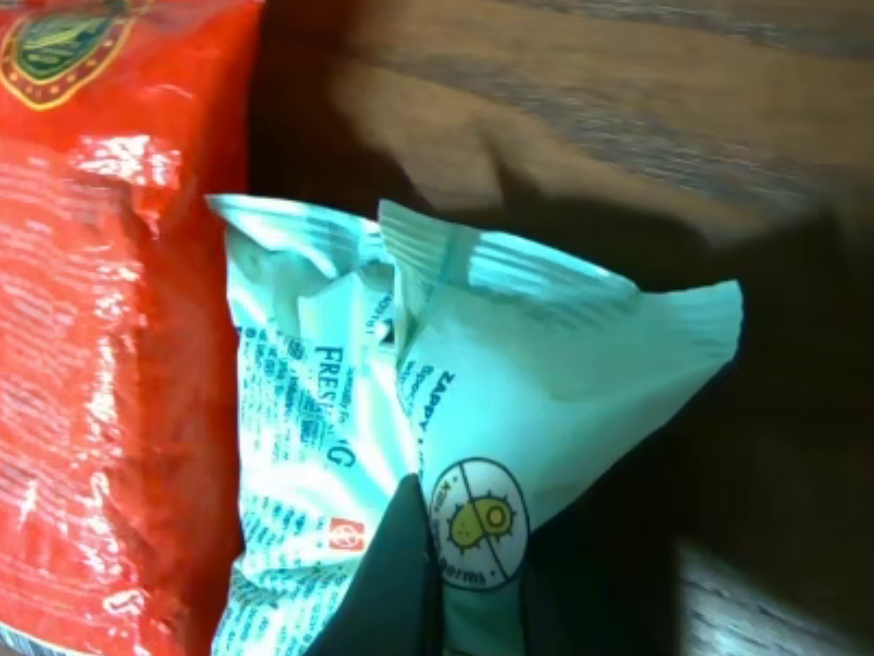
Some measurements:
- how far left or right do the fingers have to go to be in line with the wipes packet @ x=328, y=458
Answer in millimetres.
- 18 millimetres left.
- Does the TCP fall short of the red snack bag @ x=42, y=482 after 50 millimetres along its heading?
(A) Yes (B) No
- B
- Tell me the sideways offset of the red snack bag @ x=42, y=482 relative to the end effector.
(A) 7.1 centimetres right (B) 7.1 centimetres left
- B
